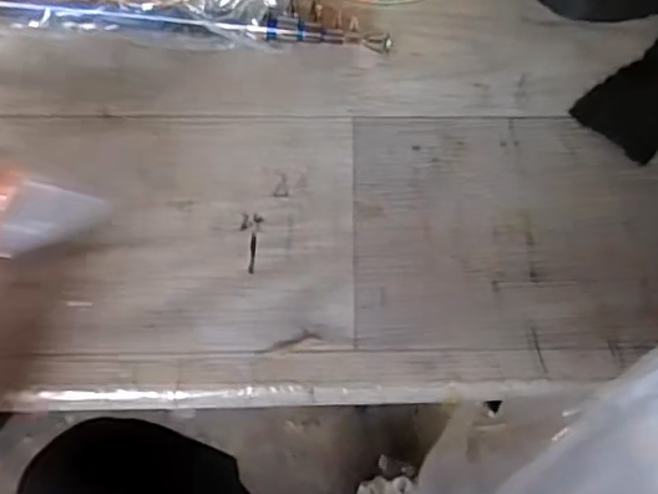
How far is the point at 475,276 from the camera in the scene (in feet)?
1.012

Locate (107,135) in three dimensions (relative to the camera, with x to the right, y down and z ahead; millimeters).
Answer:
(-105, -54, 338)

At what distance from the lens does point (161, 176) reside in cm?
33.1

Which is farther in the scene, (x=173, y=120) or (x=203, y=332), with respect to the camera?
(x=173, y=120)

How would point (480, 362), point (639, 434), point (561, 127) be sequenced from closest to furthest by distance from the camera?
point (639, 434) < point (480, 362) < point (561, 127)

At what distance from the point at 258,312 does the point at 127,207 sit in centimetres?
7.9

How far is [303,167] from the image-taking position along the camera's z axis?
331 millimetres

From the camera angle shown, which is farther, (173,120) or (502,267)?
(173,120)

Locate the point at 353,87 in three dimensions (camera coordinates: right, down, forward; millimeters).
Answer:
(12, -80, 348)

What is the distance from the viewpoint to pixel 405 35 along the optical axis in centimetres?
35.9

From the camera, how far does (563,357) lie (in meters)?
0.292

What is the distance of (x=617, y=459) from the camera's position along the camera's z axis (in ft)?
0.896

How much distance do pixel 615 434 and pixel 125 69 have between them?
0.926 ft

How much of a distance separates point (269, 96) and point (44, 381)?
0.164m

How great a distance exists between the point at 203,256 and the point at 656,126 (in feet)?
0.744

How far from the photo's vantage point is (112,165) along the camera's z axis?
13.07 inches

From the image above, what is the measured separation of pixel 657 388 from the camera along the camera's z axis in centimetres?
26.1

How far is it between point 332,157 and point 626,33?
0.571 feet

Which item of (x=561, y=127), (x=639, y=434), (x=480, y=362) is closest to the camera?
(x=639, y=434)

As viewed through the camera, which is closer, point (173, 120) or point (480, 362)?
point (480, 362)

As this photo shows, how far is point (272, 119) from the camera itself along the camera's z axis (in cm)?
34.2

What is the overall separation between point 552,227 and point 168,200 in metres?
0.178

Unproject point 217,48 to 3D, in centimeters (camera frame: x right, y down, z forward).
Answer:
(-5.7, -10.2, 35.7)
